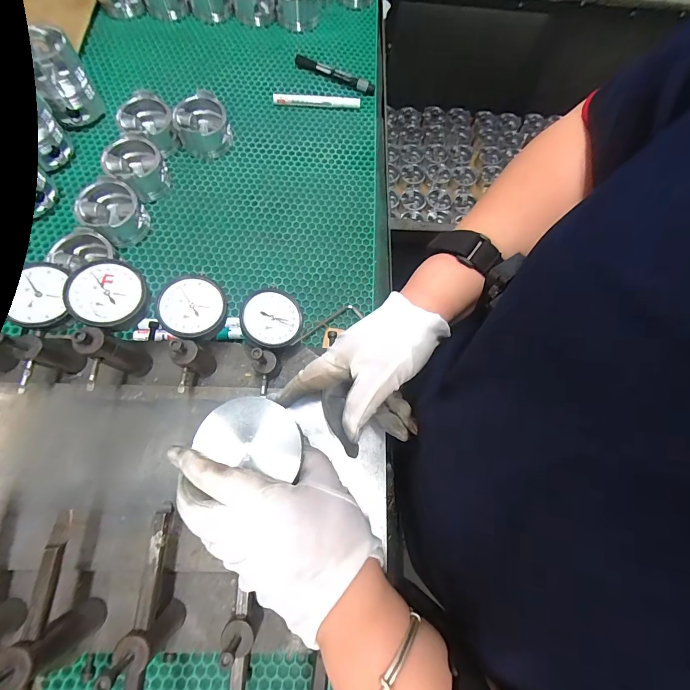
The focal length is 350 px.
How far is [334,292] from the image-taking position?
1.657 feet

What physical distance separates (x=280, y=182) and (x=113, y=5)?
0.51 m

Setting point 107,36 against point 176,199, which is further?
point 107,36

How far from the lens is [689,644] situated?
0.455ft

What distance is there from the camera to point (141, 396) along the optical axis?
31.7cm

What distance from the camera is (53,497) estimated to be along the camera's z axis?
0.970 ft

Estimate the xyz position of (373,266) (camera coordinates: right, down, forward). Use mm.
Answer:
(41, -116, 523)

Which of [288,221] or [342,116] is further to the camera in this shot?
[342,116]

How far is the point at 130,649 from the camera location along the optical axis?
0.22 m

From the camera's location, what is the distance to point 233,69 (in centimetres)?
66.2

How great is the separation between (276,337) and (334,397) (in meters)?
0.07

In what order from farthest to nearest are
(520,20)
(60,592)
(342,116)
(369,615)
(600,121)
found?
(520,20), (342,116), (60,592), (600,121), (369,615)

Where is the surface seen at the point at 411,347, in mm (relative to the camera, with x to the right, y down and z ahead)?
(46, 1, 247)

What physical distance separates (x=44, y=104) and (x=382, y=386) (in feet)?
2.16

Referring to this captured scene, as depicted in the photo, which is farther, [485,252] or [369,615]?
[485,252]

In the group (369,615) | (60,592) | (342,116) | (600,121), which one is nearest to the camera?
(369,615)

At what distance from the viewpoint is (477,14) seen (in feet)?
3.94

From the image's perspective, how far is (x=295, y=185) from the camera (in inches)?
22.30

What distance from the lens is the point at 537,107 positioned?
155.9 centimetres

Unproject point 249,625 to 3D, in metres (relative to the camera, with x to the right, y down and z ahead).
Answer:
(-0.068, 0.198, 0.251)

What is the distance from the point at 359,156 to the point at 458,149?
90.3 cm

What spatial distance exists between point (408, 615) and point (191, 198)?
1.904ft

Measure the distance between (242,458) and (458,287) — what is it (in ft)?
0.66
